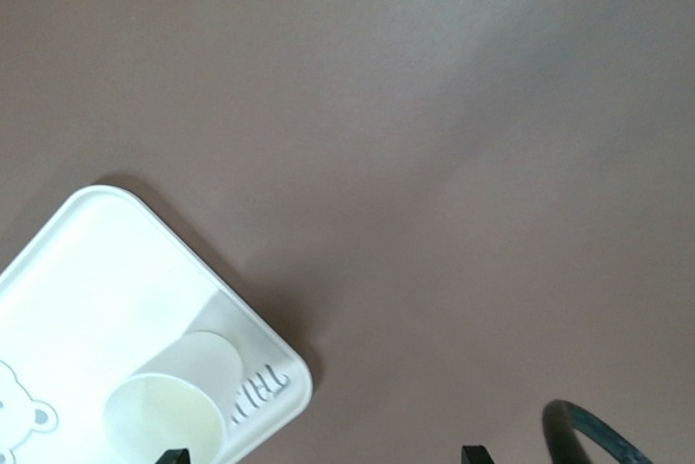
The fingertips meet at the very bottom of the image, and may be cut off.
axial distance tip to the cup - 14.6 centimetres
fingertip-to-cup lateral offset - 11.4 centimetres to the left
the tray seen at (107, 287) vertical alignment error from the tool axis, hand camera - 3.9 centimetres up
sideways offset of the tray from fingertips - 16.8 centimetres to the left
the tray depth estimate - 33.0 centimetres
